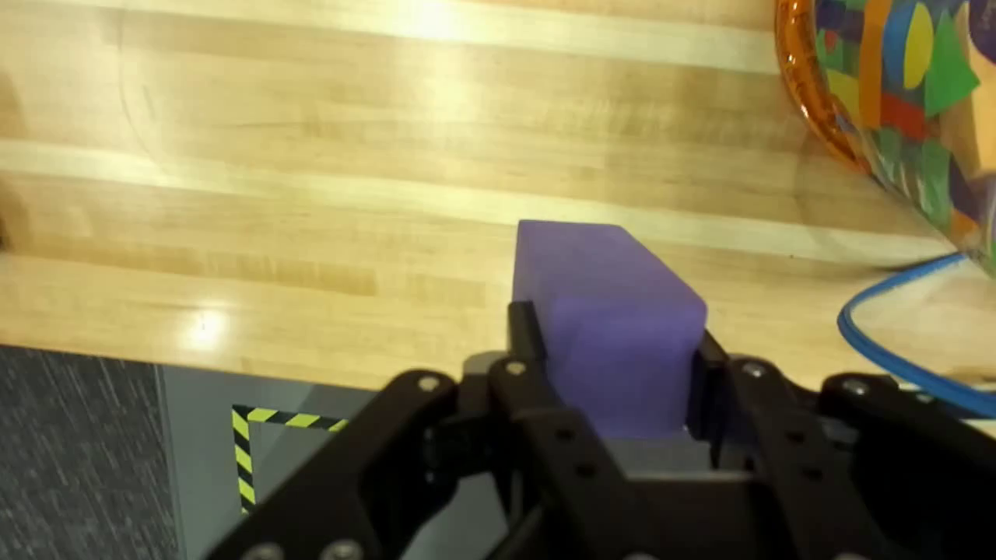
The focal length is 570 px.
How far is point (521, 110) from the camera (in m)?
0.426
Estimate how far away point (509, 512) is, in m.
0.111
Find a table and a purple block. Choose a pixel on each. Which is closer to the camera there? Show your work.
Table: pixel (311, 210), depth: about 47.0 cm
Purple block: pixel (603, 295), depth: about 13.8 cm
Depths: 13.8 < 47.0
Closer to the camera: purple block
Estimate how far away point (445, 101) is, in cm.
42.7
